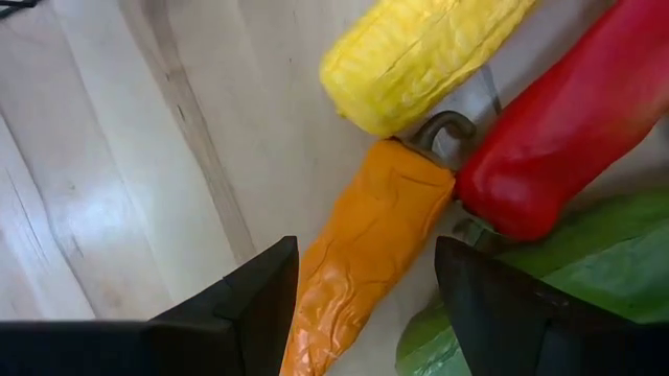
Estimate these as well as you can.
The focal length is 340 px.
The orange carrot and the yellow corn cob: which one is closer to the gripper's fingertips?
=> orange carrot
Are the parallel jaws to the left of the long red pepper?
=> Yes.
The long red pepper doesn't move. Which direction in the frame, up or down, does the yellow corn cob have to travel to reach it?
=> down
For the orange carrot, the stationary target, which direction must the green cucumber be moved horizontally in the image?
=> left
